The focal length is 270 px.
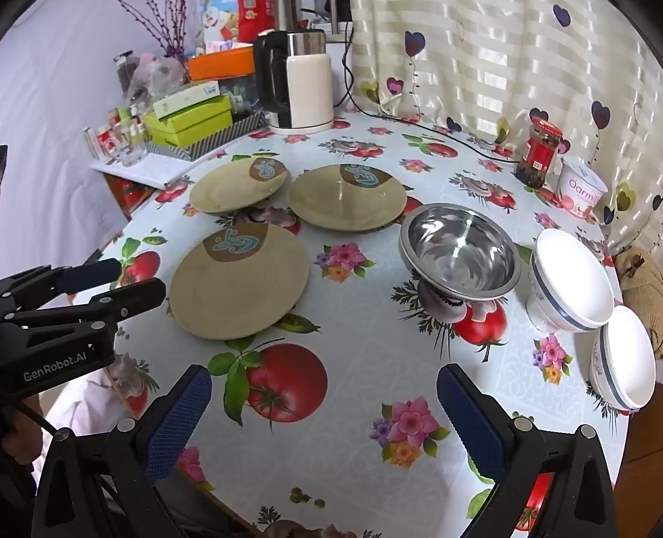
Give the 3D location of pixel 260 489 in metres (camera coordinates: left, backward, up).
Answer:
(0.049, -0.139, -0.156)

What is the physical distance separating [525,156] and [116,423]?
70.6cm

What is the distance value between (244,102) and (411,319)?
2.115 feet

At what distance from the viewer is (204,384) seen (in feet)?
0.306

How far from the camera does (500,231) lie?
9.90 inches

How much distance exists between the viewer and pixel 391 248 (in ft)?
0.948

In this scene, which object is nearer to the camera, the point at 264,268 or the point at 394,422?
the point at 394,422

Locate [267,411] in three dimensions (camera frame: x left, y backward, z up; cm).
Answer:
(4.8, -18.2, -10.8)

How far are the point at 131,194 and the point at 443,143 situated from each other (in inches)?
41.18

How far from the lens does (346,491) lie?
14.0cm

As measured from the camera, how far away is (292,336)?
8.84 inches

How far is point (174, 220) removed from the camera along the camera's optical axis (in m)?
0.346

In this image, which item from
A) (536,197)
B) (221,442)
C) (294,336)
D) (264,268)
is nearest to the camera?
(221,442)

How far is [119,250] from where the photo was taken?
1.034 ft

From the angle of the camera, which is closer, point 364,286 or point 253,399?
point 253,399

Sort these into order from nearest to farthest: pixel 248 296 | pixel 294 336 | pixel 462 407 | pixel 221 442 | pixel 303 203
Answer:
pixel 462 407 < pixel 221 442 < pixel 294 336 < pixel 248 296 < pixel 303 203

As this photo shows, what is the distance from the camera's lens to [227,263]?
0.909 ft

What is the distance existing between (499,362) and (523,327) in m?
0.054

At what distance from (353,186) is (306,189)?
0.063m

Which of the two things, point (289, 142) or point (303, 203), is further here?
point (289, 142)

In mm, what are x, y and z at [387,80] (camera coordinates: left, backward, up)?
(-145, -554, 480)

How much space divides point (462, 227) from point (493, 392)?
0.576 feet

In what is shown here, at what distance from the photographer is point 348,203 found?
0.335 meters
